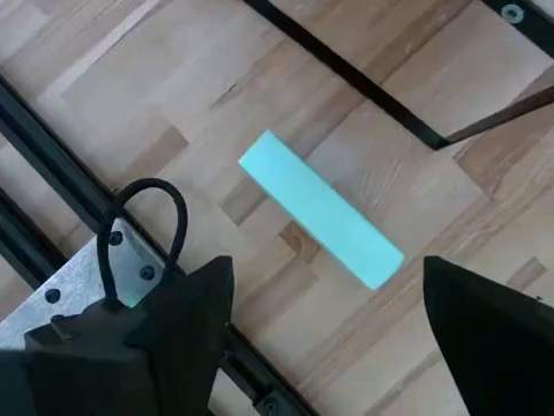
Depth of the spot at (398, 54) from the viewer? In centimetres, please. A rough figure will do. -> Approximately 25 cm.
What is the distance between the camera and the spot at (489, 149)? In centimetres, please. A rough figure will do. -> The spot at (489, 149) sits about 25 cm away.
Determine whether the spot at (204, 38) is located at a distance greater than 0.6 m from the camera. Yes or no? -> No.
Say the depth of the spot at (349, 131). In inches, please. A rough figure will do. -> About 10 in from the camera.
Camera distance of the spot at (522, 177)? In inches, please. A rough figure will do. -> That's 10 in.
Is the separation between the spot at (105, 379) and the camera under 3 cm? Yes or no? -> No.
